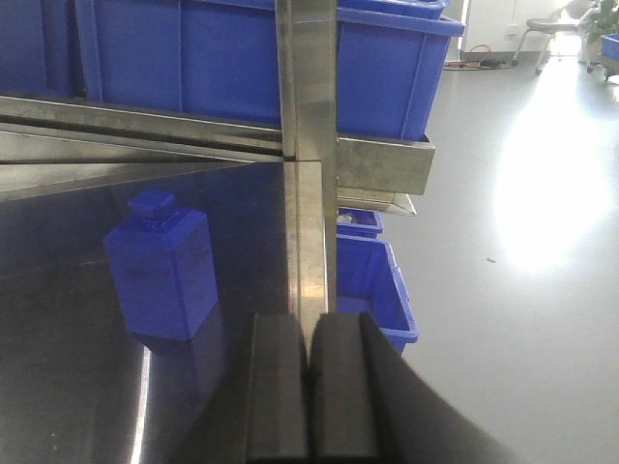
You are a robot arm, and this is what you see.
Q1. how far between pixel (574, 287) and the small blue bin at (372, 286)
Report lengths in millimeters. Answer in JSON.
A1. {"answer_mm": 728}

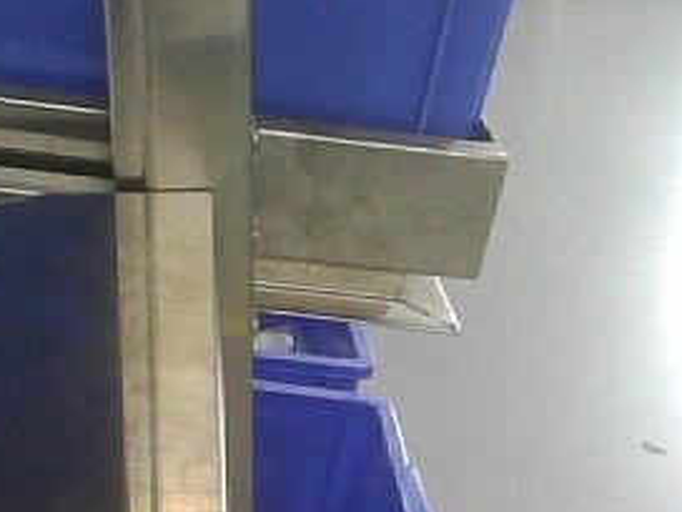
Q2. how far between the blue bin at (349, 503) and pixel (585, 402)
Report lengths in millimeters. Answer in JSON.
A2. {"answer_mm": 677}

